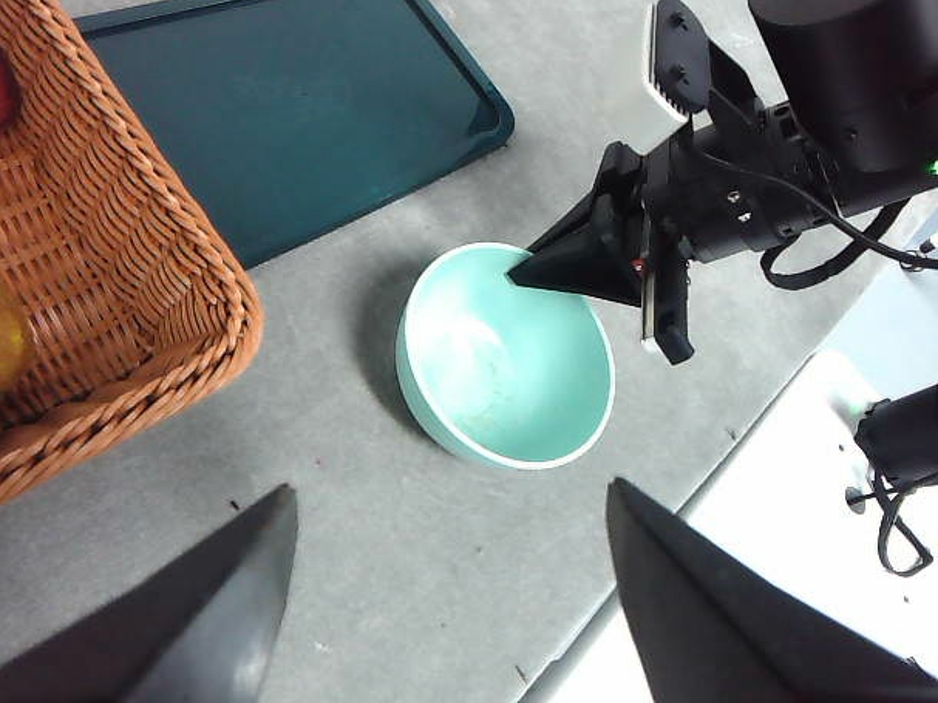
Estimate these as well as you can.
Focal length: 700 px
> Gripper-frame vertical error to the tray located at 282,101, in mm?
up by 54 mm
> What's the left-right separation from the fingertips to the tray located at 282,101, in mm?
left by 103 mm
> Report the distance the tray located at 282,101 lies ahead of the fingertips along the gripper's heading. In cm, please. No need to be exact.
approximately 33 cm
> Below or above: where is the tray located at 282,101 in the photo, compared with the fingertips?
above
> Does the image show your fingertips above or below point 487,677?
above
